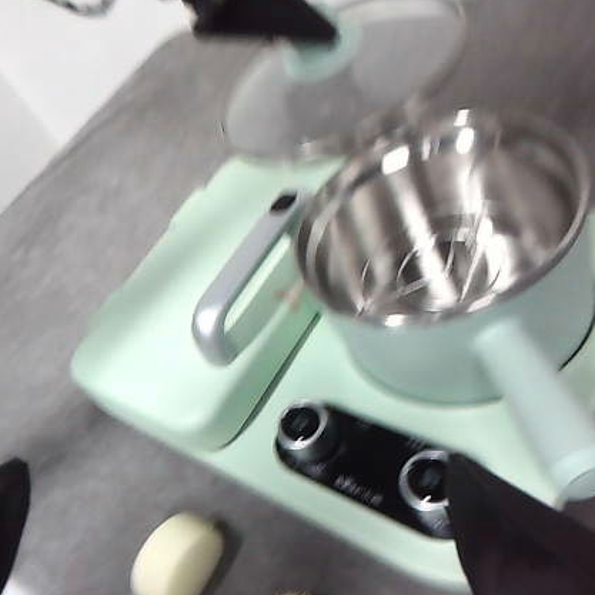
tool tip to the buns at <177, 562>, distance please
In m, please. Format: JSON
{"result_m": 0.314}
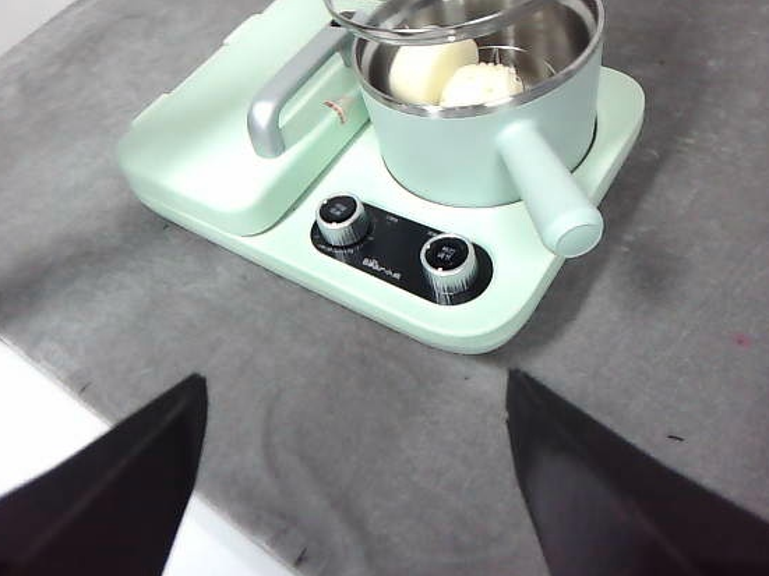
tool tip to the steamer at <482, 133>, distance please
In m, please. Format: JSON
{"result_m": 0.270}
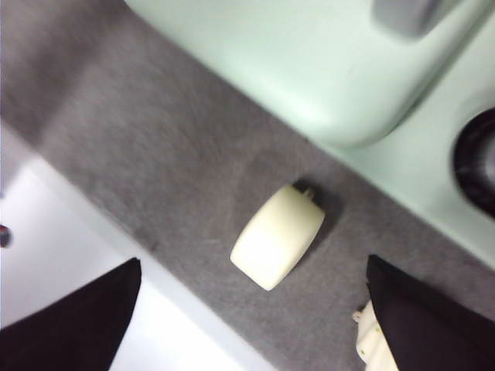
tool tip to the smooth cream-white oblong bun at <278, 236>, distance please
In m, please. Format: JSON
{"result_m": 0.080}
